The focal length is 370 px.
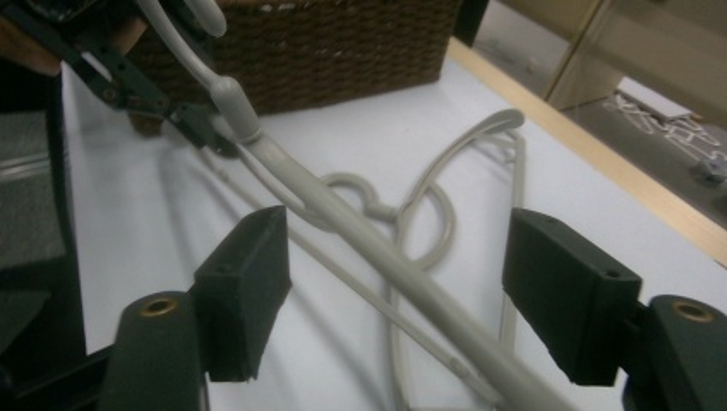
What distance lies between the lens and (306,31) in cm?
36.6

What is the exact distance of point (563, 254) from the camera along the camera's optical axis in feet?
0.253

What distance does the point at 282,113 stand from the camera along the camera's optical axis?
417mm

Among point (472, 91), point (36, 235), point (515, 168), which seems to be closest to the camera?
point (515, 168)

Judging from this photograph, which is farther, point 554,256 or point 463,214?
point 463,214

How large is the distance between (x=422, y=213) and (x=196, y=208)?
0.198 metres

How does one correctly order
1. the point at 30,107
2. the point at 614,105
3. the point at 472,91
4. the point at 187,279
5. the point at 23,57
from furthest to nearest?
the point at 614,105 > the point at 30,107 > the point at 472,91 > the point at 187,279 > the point at 23,57

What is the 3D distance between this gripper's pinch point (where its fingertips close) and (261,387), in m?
0.169

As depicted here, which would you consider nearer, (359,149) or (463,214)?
(463,214)

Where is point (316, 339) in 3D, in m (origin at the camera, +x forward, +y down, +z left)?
(0.251, 0.090, 0.031)

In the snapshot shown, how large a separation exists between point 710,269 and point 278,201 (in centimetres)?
40.3

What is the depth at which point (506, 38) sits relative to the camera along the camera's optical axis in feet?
6.927

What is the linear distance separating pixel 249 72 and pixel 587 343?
0.368 meters

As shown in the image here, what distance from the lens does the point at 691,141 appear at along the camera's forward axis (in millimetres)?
1844

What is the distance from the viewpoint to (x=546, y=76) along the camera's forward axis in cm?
209.3

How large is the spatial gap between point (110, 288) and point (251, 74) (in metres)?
0.228

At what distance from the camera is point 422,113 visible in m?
0.455

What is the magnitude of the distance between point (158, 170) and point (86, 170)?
59mm

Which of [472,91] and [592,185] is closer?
[592,185]

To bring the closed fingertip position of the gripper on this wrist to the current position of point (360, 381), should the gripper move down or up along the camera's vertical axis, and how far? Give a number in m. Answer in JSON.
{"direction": "down", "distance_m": 0.104}

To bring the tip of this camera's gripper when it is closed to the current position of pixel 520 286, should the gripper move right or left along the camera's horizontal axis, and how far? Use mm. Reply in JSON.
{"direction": "right", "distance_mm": 31}

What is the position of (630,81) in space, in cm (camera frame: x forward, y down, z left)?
(213.9, -72.9, -155.4)

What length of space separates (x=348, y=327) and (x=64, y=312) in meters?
0.250

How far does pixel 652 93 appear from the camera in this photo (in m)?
2.086

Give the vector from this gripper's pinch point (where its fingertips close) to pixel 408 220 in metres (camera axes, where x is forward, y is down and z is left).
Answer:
(0.212, 0.003, -0.032)

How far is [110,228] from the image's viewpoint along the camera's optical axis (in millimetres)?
288

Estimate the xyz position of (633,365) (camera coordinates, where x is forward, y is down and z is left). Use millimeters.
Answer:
(67, 29, -49)
